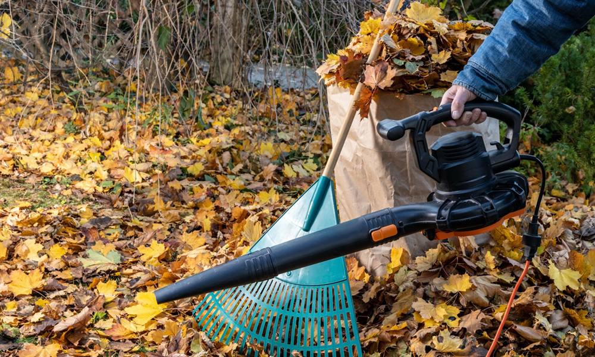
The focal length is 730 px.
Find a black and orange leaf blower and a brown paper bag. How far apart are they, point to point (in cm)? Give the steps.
Black and orange leaf blower: pixel (437, 217), depth: about 155.4 cm
Brown paper bag: pixel (386, 167), depth: about 188.3 cm
Gap across the image: about 13.0 cm
Depth gap = 188.3 - 155.4 = 32.9 cm
Distance = sqrt(gap across the image^2 + depth gap^2) = sqrt(13.0^2 + 32.9^2) = 35.4 cm
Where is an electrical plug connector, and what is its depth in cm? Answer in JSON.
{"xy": [531, 241], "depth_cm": 165.3}
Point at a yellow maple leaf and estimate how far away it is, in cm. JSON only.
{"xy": [145, 308], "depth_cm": 187.3}
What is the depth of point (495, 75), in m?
1.568
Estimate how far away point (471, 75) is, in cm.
157.8
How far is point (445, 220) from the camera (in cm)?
154.3
